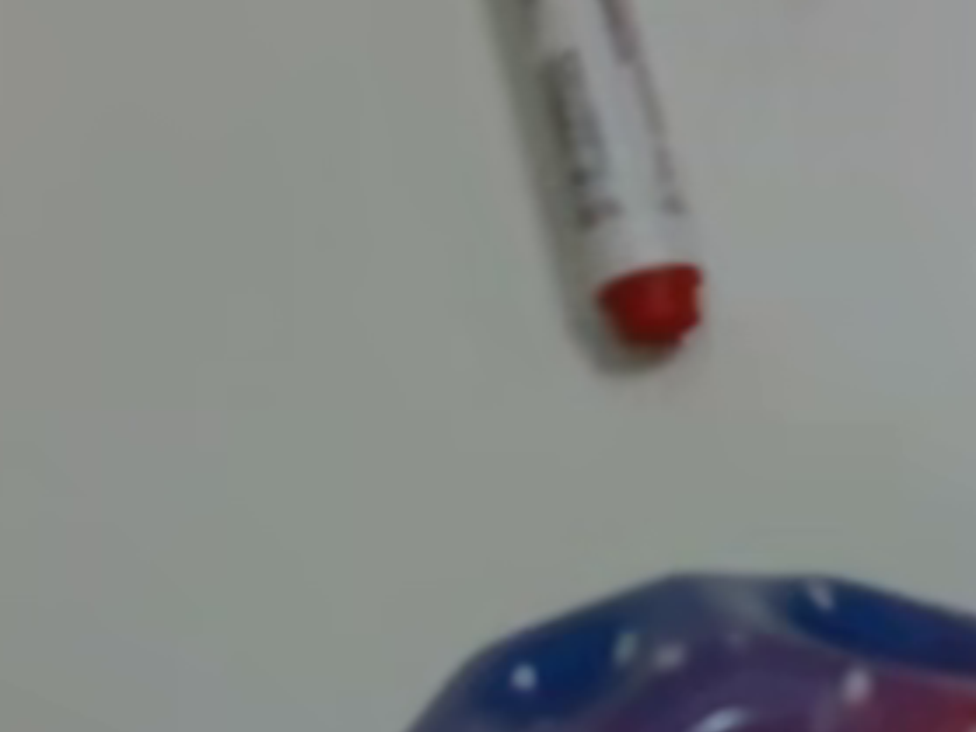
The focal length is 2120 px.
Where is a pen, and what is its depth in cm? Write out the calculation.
Position in the image: (575, 33)
Edge pixels: (528, 51), (636, 22)
Span in the image = √((636 - 528)² + (51 - 22)²) = 112 px
Physical span ≈ 1.6 cm
Depth = focal length · physical span / span in the image = 2120 · 1.6 / 112 = 30.3 cm
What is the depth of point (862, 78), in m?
0.305
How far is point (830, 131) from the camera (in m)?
0.304
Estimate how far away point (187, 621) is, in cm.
29.0
